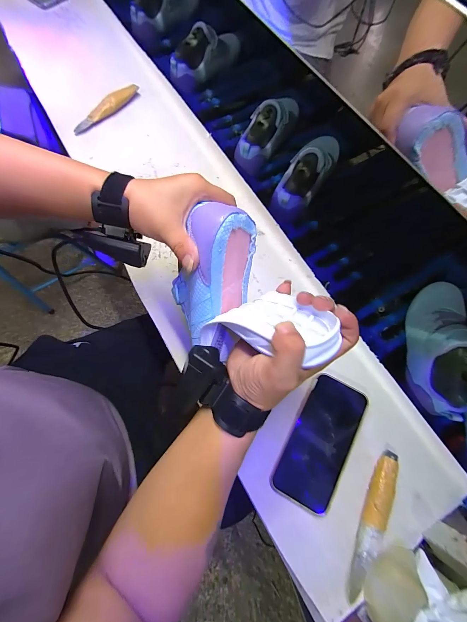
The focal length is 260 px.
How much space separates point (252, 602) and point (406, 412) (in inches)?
44.67

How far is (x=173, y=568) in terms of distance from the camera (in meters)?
0.24

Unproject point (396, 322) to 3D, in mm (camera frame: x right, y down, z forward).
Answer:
(307, 22, 499)

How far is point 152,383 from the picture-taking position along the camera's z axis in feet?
1.94

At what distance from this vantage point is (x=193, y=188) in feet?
0.90

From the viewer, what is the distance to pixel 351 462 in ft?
1.16

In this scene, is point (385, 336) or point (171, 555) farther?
point (385, 336)

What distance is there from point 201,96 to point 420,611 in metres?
0.99

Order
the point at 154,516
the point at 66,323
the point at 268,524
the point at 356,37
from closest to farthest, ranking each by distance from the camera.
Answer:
the point at 154,516
the point at 268,524
the point at 356,37
the point at 66,323

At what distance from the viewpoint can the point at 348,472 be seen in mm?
351

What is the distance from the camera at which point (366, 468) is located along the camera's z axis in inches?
14.02

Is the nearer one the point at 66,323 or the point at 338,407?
the point at 338,407

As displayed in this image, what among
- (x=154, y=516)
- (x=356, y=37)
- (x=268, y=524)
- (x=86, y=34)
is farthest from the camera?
(x=356, y=37)

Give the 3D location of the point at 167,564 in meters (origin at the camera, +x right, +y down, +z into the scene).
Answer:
(-0.060, 0.230, 0.240)

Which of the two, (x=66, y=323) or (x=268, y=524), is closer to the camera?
(x=268, y=524)

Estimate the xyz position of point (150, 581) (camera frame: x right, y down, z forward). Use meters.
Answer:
(-0.073, 0.238, 0.232)

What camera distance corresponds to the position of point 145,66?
61.9 cm

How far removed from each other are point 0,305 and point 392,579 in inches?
62.87

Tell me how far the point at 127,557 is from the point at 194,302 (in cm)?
24.2

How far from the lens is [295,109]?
62.2 centimetres

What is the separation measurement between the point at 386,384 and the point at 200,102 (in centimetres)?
77.7

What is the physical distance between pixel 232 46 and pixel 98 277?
1.03m

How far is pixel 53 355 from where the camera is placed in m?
0.54
